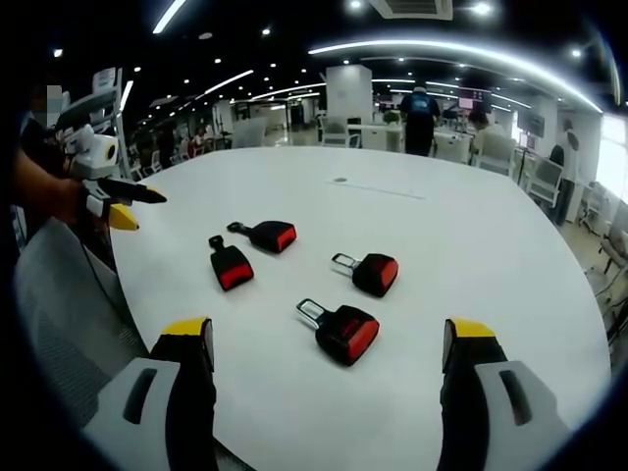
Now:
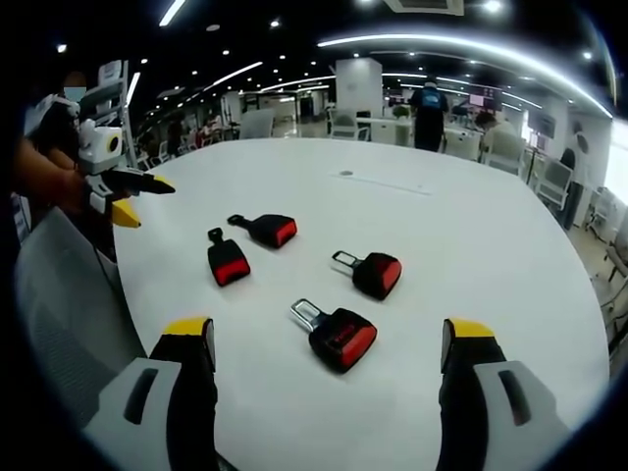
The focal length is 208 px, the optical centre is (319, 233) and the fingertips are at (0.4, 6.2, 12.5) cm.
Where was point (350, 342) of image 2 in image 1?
[355, 336]
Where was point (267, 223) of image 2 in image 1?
[267, 229]
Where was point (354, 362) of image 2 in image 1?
[359, 355]
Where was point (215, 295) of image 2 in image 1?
[219, 299]
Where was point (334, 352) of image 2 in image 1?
[340, 345]
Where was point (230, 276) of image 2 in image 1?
[234, 280]
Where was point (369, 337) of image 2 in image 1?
[372, 330]
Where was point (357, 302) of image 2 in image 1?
[358, 300]
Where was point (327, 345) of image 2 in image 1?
[334, 339]
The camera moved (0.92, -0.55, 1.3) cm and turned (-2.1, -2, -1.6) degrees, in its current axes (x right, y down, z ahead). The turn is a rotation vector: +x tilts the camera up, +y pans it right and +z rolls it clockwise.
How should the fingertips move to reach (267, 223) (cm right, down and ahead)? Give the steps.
In image 1: (267, 229)
Lens distortion: small
Corrected for the turn = (267, 229) rotated by (2.1, 2, 1.6) degrees = (275, 220)
Parallax in x = 275 − 267 = 8 px, too small to triangulate
Depth by eye ≈ 32.5 cm
Right of the camera ≈ -8.4 cm
Down from the camera ≈ -1.6 cm
From the fingertips = (right, down, depth) − fingertips = (-8.4, -1.6, 32.5) − (0.4, 6.2, 12.5) = (-8.8, -7.8, 20.0) cm
Would closing now pinch that exact spot? no
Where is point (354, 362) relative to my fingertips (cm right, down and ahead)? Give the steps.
In image 1: (359, 355)
Lens distortion: too large to triangulate
Depth by eye ≈ 15.6 cm
Right of the camera ≈ 3.1 cm
Down from the camera ≈ 11.4 cm
From the fingertips = (right, down, depth) − fingertips = (3.1, 11.4, 15.6) − (0.4, 6.2, 12.5) = (2.7, 5.2, 3.1) cm
Would closing now pinch that exact spot? no
